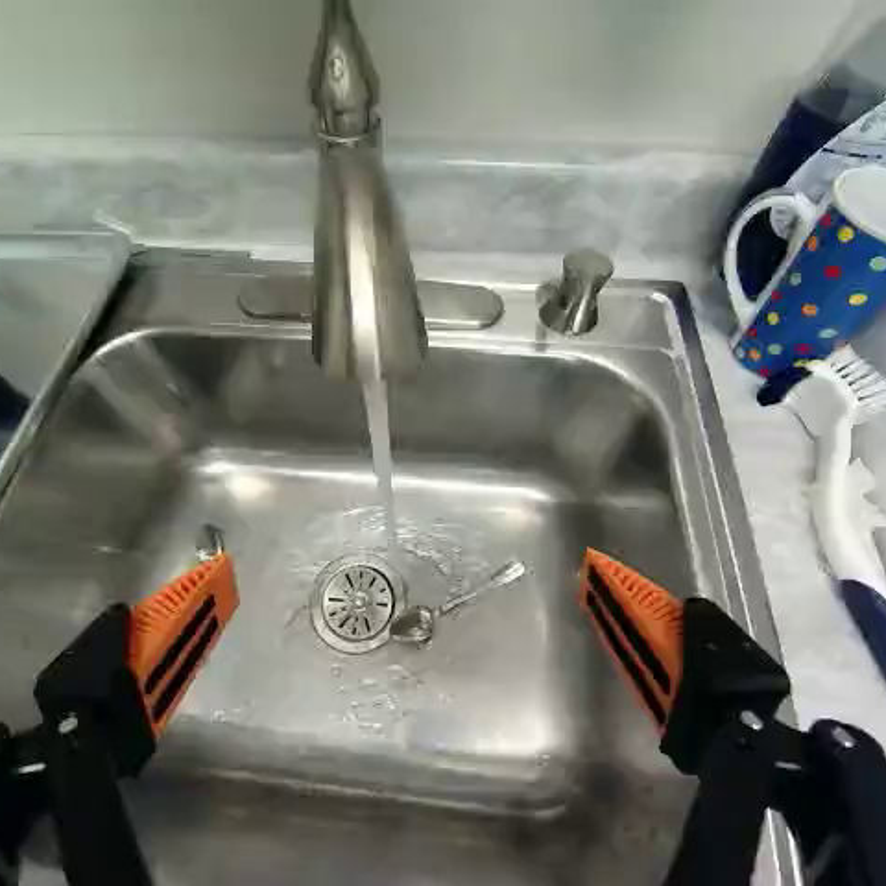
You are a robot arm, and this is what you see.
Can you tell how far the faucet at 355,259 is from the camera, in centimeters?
18.1 cm

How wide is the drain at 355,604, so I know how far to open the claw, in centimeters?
9.8 cm

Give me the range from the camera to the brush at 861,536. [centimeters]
30.9 cm

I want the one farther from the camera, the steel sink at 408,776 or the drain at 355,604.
the drain

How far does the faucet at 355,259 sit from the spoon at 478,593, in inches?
16.5 in

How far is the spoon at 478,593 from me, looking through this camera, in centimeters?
51.1 cm

